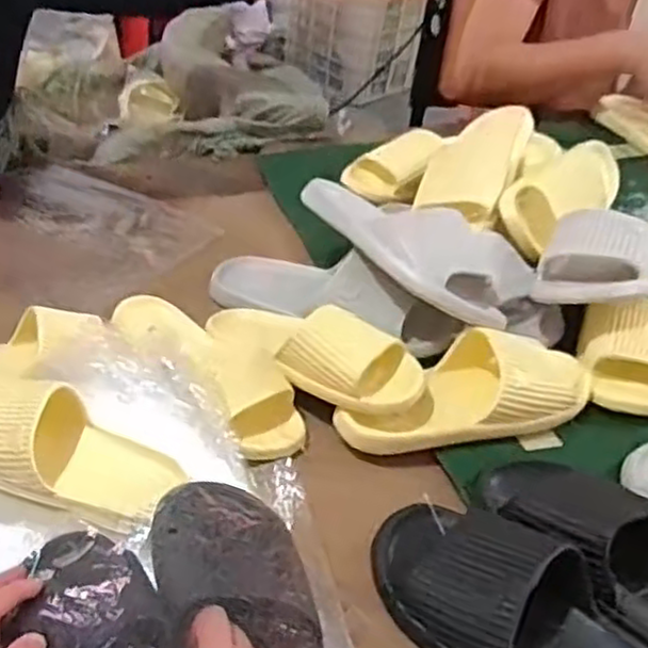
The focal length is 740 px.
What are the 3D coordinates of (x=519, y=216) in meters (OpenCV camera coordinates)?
(0.210, -0.112, 0.941)

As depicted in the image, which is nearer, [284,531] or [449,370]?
[284,531]

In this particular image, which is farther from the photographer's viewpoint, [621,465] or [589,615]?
[621,465]

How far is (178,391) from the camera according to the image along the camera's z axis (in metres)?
0.68

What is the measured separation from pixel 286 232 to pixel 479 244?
27.1 centimetres

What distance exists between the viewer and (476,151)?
1.01 meters

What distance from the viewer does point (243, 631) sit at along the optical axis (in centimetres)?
46.8

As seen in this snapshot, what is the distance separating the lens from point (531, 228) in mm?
946

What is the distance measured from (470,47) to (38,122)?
2.316ft

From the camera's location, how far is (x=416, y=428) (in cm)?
72.4

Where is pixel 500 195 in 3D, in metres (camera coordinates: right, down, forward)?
(0.190, -0.138, 0.948)

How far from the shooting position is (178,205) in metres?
1.05

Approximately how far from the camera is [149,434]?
65.3cm

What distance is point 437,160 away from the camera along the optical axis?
3.338ft

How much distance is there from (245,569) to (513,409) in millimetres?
329

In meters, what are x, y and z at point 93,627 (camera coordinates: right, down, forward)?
(-0.152, 0.202, 0.449)

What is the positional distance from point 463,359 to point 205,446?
0.26 metres

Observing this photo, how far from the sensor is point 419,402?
73.2 centimetres

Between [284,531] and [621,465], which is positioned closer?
[284,531]

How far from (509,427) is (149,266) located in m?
0.46

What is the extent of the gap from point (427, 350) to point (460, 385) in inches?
3.26
